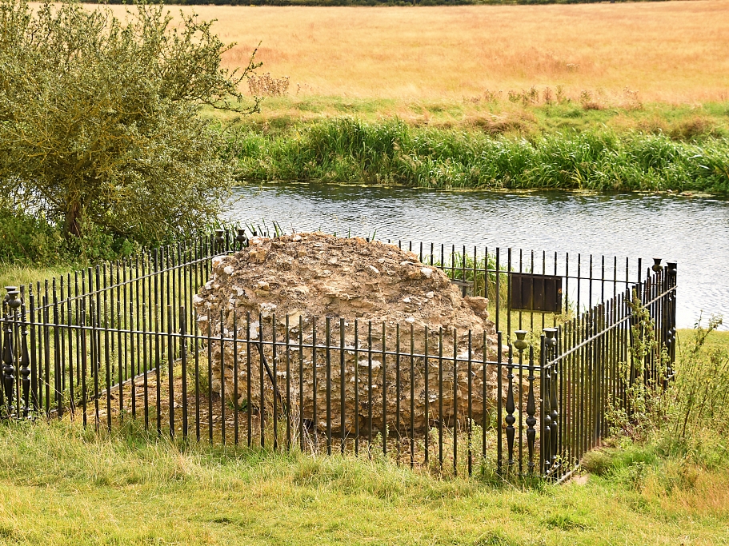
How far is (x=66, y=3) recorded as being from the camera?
3220cm

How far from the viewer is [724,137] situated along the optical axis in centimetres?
5688

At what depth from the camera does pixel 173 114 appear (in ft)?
101

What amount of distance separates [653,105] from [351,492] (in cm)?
5407

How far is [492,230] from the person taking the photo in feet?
137

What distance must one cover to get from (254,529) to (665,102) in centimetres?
5545

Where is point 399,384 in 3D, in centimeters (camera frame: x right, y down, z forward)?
(28, 88, 1488)

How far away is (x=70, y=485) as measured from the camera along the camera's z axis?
12.6 metres

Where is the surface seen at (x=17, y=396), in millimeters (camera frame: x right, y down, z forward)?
(-2786, 995, 15163)

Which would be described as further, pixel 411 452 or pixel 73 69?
pixel 73 69

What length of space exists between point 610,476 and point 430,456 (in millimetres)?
1739

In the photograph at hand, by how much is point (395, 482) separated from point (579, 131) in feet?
162

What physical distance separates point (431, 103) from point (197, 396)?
55442 mm

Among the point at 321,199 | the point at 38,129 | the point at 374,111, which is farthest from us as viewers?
the point at 374,111

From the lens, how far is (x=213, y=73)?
32.7 m

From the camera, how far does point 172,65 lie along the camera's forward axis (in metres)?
32.0

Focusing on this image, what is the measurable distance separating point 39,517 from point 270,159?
4743 centimetres

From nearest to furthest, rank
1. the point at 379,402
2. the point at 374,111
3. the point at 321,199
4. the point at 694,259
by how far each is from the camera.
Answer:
the point at 379,402
the point at 694,259
the point at 321,199
the point at 374,111

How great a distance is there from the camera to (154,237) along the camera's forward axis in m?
31.6

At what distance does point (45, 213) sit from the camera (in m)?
33.2

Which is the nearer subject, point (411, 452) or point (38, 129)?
point (411, 452)

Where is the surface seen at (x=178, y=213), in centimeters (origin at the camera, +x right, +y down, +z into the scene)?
(-313, -101, 3187)
